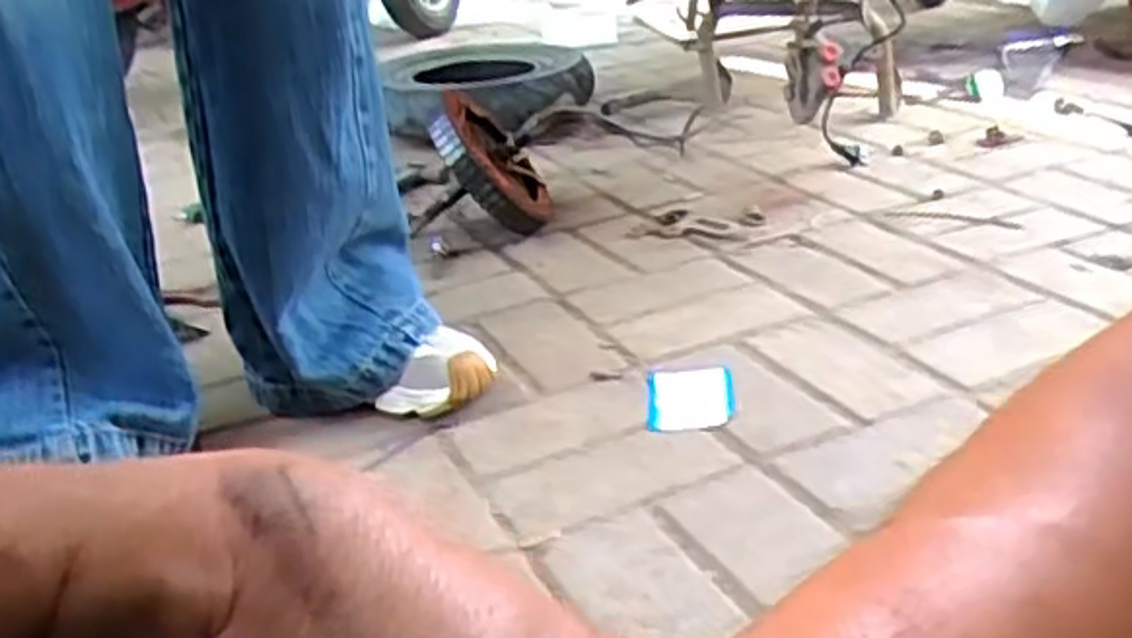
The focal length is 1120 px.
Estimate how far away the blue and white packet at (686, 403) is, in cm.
99.5
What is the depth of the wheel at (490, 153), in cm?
143.8
